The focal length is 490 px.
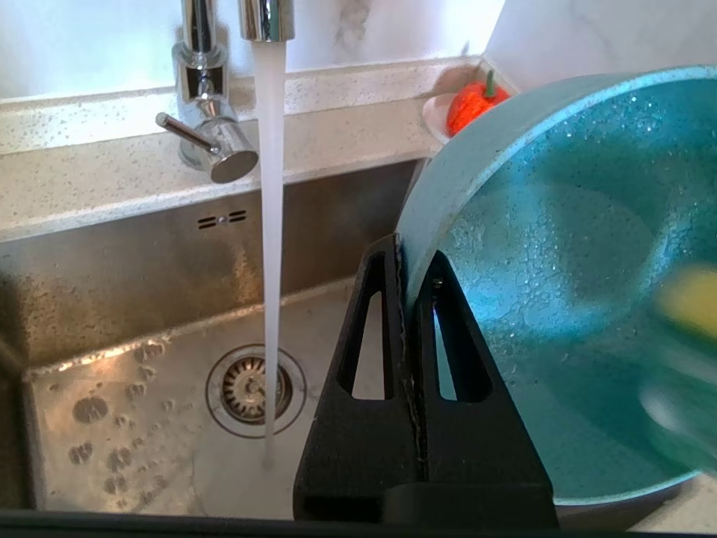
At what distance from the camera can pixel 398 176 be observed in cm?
55.9

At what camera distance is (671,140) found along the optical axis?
0.445 feet

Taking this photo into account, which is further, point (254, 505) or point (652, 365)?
point (254, 505)

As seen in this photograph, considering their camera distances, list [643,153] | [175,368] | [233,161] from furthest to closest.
[175,368], [233,161], [643,153]

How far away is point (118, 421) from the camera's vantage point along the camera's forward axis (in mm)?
513

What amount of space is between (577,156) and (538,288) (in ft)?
0.15

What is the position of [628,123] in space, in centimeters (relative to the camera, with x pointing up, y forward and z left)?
(3.9, 13.3, -7.3)

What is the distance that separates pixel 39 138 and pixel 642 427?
500mm

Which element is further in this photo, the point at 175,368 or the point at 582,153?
the point at 175,368

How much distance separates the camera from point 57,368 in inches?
20.67

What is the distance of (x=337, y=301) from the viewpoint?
2.150 feet

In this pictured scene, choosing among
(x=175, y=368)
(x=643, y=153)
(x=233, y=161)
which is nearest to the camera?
(x=643, y=153)

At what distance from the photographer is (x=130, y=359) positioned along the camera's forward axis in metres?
0.56

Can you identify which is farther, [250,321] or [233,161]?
[250,321]

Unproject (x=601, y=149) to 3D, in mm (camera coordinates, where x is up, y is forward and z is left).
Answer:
(34, 143, -71)

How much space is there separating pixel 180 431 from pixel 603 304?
0.48 metres

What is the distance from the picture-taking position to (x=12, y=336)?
45.9 centimetres

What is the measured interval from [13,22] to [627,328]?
462 millimetres

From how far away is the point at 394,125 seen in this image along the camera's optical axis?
1.899 feet

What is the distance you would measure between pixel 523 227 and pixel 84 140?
44.2 cm

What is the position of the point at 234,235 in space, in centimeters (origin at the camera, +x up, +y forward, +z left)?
(3.3, 50.1, 12.7)

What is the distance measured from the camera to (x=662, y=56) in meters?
0.46

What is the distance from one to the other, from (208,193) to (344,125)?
18.6cm
